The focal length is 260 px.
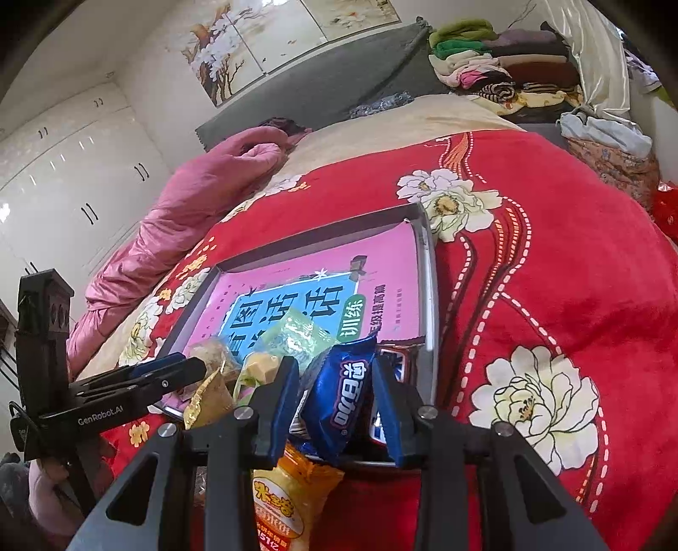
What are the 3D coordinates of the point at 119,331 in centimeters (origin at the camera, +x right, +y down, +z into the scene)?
(-65.2, 10.4, 57.7)

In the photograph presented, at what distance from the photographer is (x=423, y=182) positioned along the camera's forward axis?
33.4cm

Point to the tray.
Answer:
(427,296)

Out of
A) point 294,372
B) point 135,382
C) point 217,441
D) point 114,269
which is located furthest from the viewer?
point 114,269

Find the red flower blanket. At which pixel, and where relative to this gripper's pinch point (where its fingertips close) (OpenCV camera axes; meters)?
(551, 262), offset (0.159, -0.062, 0.014)

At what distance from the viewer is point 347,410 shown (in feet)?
0.38

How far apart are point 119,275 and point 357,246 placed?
780 mm

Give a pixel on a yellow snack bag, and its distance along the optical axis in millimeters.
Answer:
(288, 500), 85 millimeters

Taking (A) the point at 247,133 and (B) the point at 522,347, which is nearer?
(B) the point at 522,347

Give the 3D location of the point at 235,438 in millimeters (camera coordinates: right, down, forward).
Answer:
(-29, 41, 64)

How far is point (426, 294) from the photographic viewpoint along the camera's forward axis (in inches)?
7.34

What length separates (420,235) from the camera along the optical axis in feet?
0.75

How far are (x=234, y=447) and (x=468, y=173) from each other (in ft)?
1.33

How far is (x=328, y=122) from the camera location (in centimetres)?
165.8

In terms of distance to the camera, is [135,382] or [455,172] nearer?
[135,382]

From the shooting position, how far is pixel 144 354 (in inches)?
14.52

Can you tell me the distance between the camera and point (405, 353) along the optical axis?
0.14 metres

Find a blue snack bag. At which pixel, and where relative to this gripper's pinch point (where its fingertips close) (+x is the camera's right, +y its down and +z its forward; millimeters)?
(343, 403), offset (2, 15, -11)

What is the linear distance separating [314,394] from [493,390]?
10.4 centimetres

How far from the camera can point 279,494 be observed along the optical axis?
89 mm

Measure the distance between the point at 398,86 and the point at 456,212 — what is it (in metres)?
1.80
